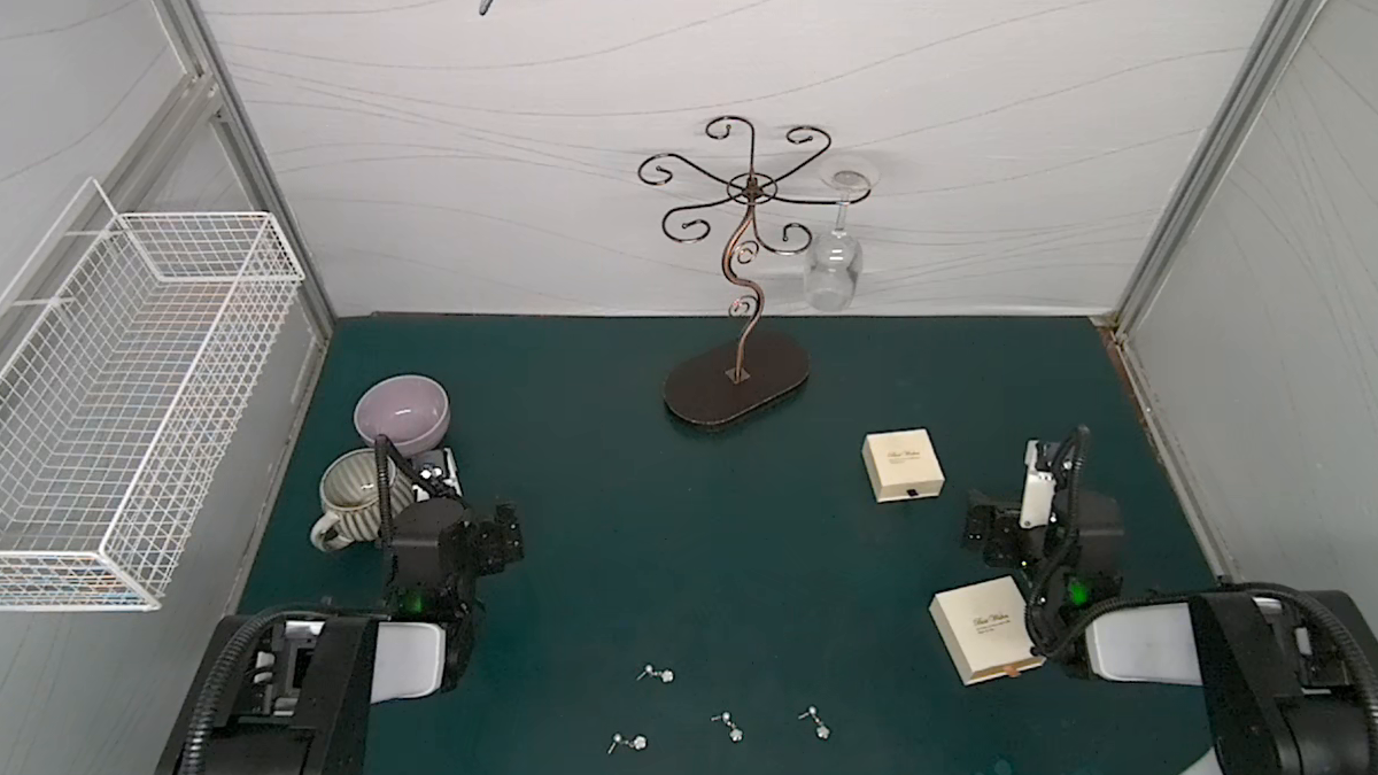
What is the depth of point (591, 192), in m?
1.093
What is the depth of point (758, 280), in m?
1.041
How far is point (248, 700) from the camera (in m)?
0.516
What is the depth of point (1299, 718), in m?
0.476
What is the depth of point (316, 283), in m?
1.184
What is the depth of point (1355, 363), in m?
0.851
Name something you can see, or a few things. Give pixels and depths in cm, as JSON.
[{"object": "clear wine glass", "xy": [837, 260], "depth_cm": 98.3}, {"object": "white wire basket", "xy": [173, 331], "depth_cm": 78.3}, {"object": "dark oval stand base", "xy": [717, 384], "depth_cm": 114.3}, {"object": "bronze scroll stand rod", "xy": [758, 310], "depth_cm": 107.6}]
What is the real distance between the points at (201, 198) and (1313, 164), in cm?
124.4
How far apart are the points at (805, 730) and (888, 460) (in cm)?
34.6
